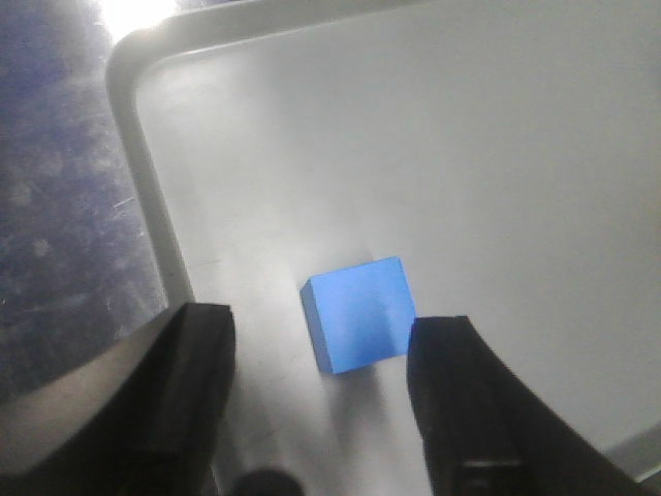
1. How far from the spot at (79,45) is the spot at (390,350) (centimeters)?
18.7 centimetres
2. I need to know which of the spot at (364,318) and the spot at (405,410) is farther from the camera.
the spot at (405,410)
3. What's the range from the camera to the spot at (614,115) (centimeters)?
27.3 centimetres
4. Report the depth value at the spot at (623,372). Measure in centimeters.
23.3 centimetres
